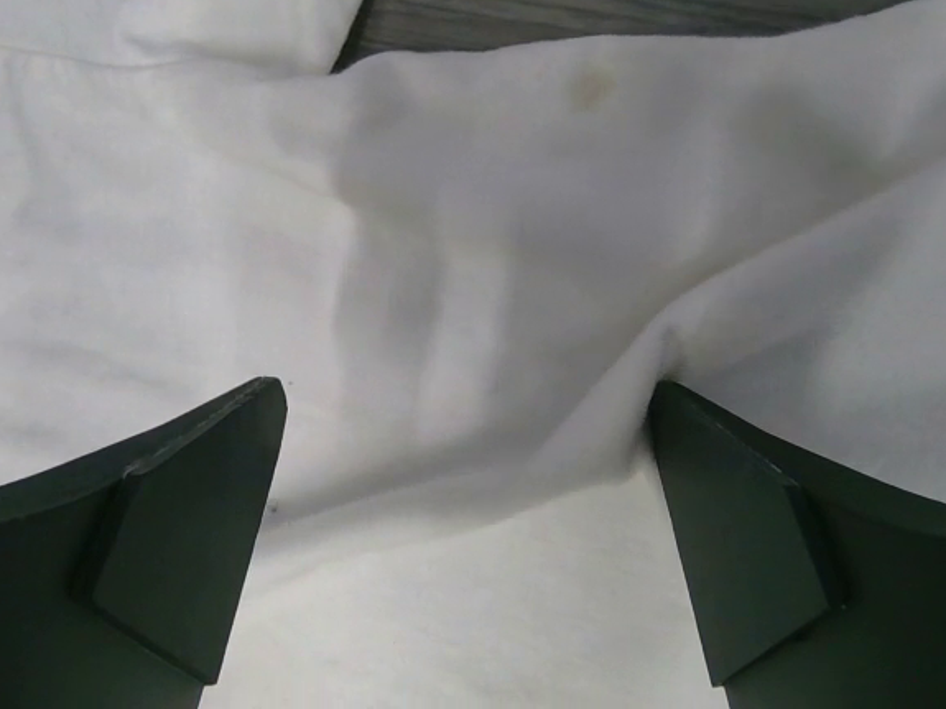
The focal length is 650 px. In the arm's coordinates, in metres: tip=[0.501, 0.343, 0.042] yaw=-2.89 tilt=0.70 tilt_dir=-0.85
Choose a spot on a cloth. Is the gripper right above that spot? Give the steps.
Cloth: at (469, 249)
Spot straight below the gripper: (485, 369)
Error right in the image ≈ -0.005 m
Error up in the image ≈ 0.030 m
Image right, in the arm's axes = (cos(yaw), sin(yaw)) = (cos(-2.89), sin(-2.89)) = (-0.969, -0.249)
Image up, in the arm's axes = (-sin(yaw), cos(yaw)) = (0.249, -0.969)
Move = error right * image right + error up * image up = -0.005 * (-0.969, -0.249) + 0.030 * (0.249, -0.969) = (0.012, -0.028) m
Target = tip + move = (0.501, 0.343) + (0.012, -0.028) = (0.513, 0.315) m
Distance to move = sqrt(0.012^2 + (-0.028)^2) = 0.030 m
Lined up (within 0.02 m)? 0.030 >= 0.02, so no
